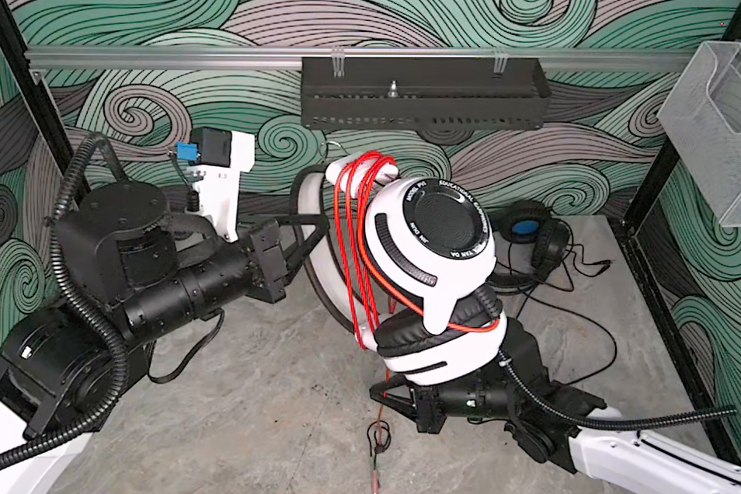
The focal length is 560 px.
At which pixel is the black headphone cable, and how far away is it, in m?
(606, 263), 1.173 m
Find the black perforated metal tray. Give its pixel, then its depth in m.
(480, 94), 0.992 m
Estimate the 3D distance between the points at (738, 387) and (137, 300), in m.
1.016
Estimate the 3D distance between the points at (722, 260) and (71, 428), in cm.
109.3
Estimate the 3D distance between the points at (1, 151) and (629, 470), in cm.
101.8
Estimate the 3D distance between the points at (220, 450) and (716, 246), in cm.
94.7
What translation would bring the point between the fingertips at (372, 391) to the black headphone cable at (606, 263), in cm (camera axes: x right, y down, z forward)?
51.0, -17.7, 40.9
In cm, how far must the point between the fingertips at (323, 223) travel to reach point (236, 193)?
10.4
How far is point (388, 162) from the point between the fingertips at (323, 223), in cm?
11.9
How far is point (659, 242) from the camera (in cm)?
120.4
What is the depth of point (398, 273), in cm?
37.9
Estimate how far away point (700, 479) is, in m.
0.485
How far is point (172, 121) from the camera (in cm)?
110.3
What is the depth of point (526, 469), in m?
0.890
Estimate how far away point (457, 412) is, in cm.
69.1
